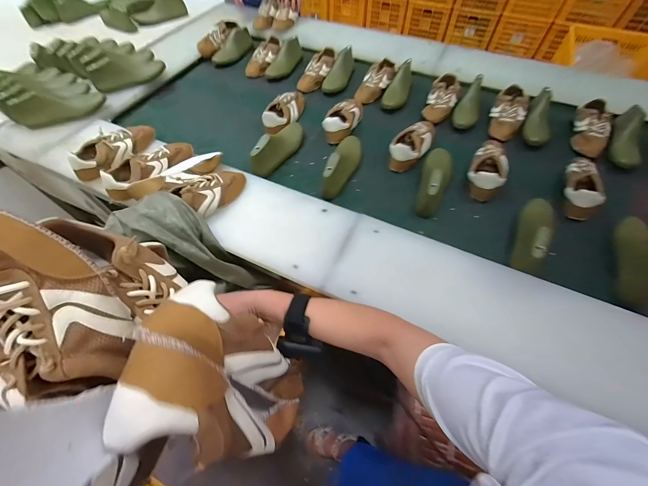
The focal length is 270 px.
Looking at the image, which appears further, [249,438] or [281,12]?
[281,12]

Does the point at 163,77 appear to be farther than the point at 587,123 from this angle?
Yes

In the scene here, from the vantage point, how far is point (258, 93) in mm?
1130

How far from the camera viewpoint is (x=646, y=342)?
55.2 centimetres

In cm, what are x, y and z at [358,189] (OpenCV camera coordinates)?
(10.6, -16.4, 83.2)

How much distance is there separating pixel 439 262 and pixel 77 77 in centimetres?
150.7

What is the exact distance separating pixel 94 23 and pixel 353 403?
2.251 metres

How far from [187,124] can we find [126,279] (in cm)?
94.4

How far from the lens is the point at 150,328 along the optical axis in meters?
0.271

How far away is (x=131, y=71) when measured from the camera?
1073mm

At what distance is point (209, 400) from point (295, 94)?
1.042 meters

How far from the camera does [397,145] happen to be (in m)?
0.827

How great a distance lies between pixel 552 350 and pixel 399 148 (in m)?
0.648

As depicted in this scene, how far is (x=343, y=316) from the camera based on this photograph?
368 millimetres

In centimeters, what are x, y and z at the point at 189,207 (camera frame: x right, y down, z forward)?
(-32.6, -8.5, 66.2)

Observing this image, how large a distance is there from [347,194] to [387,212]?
0.144 m

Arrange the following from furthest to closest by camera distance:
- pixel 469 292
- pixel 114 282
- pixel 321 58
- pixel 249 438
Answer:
pixel 321 58, pixel 469 292, pixel 114 282, pixel 249 438

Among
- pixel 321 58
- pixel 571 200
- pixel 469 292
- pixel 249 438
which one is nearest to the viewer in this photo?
pixel 249 438

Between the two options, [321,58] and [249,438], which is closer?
[249,438]

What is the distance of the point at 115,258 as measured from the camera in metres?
0.318

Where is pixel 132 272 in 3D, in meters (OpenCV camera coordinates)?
(-0.231, 0.036, 0.328)

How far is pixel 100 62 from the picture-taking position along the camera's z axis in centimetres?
101.7

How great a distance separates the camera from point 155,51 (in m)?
1.230
